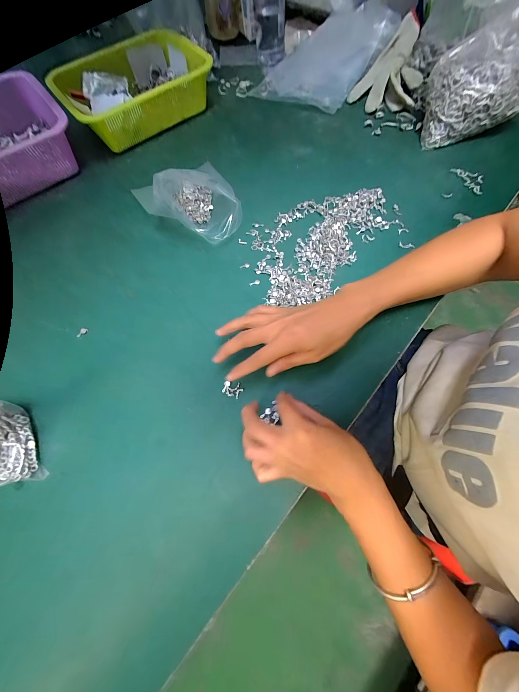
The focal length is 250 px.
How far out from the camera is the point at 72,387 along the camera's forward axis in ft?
1.051

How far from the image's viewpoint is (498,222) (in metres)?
0.267

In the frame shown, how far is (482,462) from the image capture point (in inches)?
6.80

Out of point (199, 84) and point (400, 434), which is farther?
point (199, 84)

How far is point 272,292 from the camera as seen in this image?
1.150ft

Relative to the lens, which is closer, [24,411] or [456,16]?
[24,411]

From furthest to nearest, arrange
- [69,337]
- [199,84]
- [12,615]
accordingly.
[199,84], [69,337], [12,615]

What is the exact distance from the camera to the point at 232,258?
37.5cm

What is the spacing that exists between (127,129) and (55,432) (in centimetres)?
52.3

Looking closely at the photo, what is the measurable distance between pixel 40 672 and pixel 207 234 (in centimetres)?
50.8

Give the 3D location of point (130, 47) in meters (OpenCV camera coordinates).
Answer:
(-0.245, -0.564, 0.474)

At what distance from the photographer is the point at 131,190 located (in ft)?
1.409

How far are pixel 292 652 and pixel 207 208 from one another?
121.0 centimetres

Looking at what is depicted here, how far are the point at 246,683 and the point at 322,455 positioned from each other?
99.9cm

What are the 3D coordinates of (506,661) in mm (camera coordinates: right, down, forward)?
(172, 219, 174)

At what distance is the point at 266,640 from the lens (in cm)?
75.6

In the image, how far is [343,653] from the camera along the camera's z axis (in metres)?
0.753

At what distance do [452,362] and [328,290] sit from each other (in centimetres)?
17.8

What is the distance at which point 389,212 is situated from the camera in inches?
15.50

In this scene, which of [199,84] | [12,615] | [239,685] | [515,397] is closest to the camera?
[515,397]

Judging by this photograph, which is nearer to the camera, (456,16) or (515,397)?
(515,397)

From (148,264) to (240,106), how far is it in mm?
428

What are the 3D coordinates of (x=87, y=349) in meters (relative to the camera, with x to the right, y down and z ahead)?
(-0.234, 0.004, 0.340)
